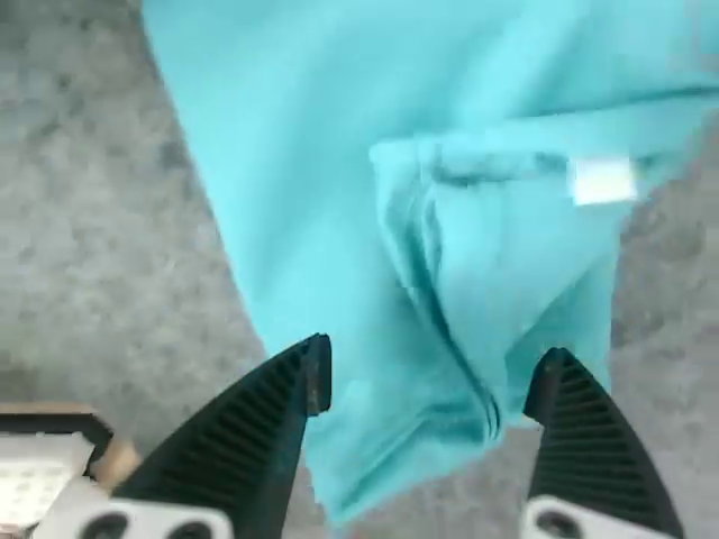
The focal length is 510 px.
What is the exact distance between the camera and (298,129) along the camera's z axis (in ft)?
0.527

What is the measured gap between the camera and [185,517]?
72 millimetres

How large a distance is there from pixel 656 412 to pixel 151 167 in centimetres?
21.5

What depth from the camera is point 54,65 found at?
0.499 feet

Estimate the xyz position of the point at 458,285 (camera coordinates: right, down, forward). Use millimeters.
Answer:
(33, 6, 161)

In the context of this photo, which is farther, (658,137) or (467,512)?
(467,512)

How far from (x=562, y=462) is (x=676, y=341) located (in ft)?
0.457

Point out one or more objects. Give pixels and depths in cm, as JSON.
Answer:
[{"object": "white label", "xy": [601, 180], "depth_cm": 15.2}]

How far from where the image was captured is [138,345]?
0.643 feet

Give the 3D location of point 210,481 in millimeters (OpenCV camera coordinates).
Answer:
(-23, 35, 83)

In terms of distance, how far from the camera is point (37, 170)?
166mm

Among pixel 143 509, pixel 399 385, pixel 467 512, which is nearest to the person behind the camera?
pixel 143 509

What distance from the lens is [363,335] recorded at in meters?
0.181

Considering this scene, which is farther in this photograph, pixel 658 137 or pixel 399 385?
pixel 399 385

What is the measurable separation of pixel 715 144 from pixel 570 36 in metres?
0.064

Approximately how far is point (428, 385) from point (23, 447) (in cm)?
16.7

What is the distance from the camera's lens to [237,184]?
16.8 cm

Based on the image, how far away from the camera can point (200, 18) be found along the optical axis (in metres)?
0.148
